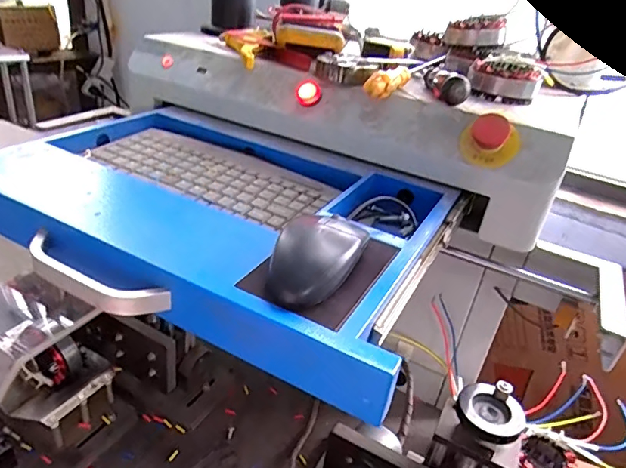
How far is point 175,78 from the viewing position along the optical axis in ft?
2.150

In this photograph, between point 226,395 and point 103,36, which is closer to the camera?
point 226,395

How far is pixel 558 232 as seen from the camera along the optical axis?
116.2cm

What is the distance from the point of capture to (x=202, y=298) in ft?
1.084

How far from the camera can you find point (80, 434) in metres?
0.604

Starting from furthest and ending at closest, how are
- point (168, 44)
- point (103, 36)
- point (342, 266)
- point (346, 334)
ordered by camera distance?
point (103, 36) > point (168, 44) > point (342, 266) > point (346, 334)

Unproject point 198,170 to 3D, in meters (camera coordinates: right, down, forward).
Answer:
(-0.128, -0.072, 0.530)

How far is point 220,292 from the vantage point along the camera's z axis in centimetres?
32.2

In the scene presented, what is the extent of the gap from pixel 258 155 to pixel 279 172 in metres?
0.046

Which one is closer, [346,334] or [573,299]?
[346,334]

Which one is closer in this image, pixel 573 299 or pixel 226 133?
pixel 573 299

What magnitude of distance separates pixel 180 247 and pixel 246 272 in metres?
0.059

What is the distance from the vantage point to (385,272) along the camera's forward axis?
1.209 ft

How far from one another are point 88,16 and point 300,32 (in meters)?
1.648

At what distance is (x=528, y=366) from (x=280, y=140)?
1.100 meters

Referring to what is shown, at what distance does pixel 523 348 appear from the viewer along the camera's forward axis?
132.0 centimetres

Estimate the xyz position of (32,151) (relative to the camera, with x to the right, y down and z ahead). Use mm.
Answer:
(-283, -84, 478)

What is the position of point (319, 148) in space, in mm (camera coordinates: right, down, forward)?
(8, -102, 564)

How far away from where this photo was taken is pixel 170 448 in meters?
0.616

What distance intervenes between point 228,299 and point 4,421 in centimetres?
47.6

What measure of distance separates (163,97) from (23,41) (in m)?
1.572

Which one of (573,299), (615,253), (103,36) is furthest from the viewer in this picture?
(103,36)

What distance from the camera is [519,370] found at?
1.360m
